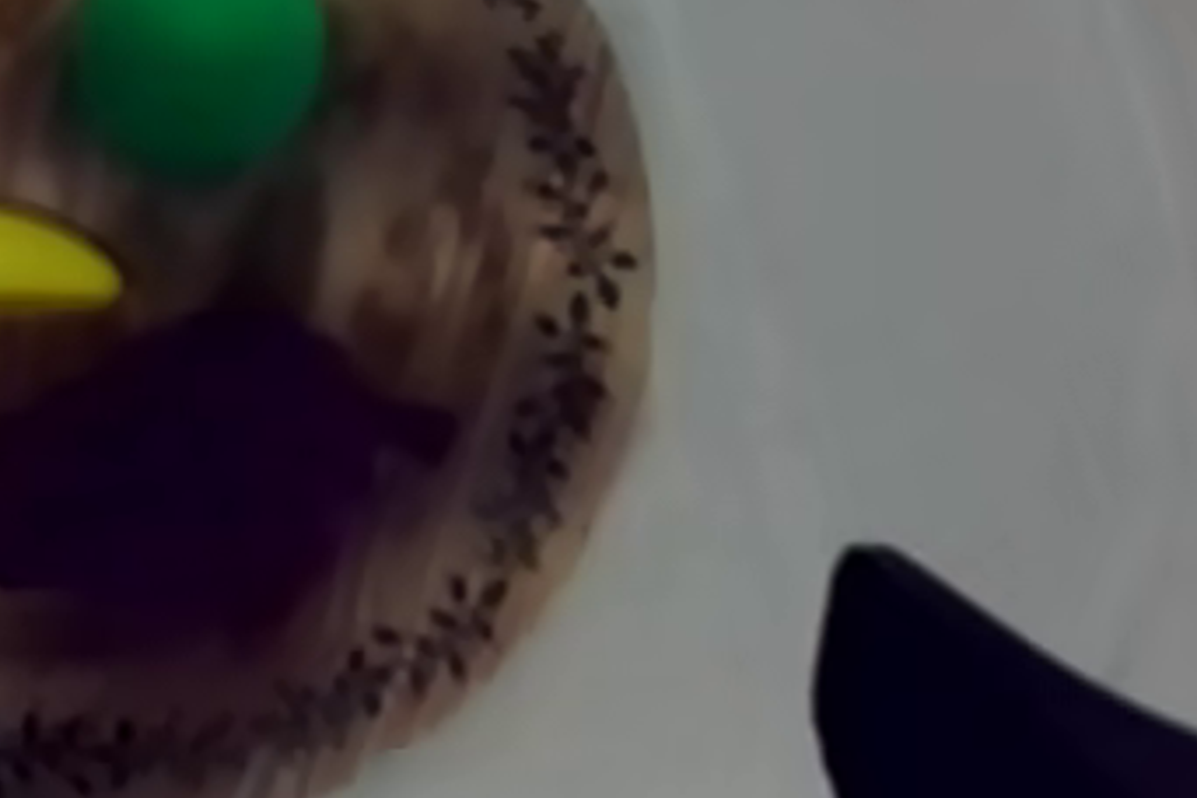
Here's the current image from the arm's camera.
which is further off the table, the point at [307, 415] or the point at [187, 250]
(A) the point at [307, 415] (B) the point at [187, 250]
A
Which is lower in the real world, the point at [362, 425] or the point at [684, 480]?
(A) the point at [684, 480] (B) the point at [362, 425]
A
